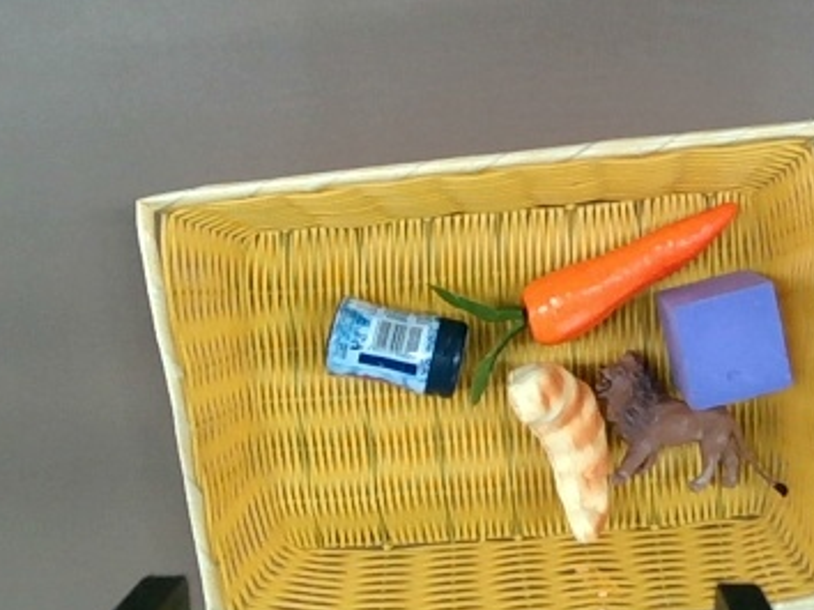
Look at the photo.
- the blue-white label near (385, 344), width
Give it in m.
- Approximately 0.041 meters.
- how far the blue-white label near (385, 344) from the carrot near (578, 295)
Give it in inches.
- Approximately 4.5 inches.
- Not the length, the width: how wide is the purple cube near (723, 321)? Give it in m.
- Approximately 0.062 meters.
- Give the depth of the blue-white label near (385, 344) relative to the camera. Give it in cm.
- Approximately 51.7 centimeters.
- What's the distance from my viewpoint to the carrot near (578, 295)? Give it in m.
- Approximately 0.519 meters.
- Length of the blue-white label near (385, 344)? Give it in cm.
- Approximately 5.9 centimeters.
